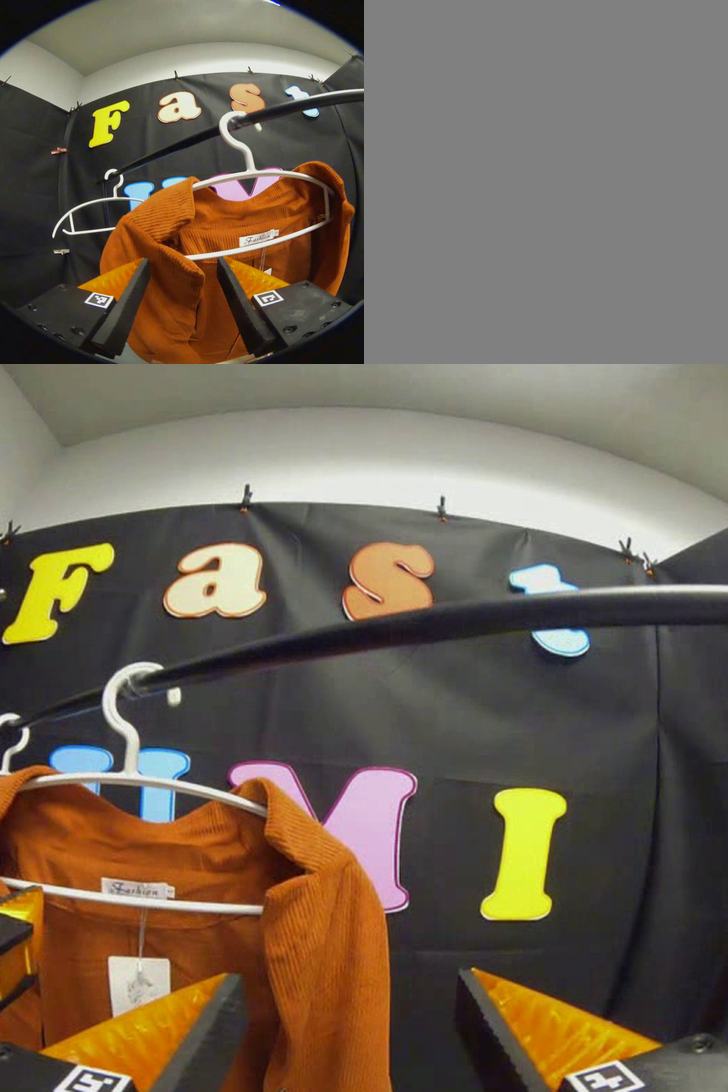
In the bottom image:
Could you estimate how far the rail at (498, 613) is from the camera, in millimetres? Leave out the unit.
158
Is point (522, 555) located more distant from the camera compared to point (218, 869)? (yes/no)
yes
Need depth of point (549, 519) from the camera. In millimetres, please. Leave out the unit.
1152
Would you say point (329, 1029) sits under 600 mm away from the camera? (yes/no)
yes
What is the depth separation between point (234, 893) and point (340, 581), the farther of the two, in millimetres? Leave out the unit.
623
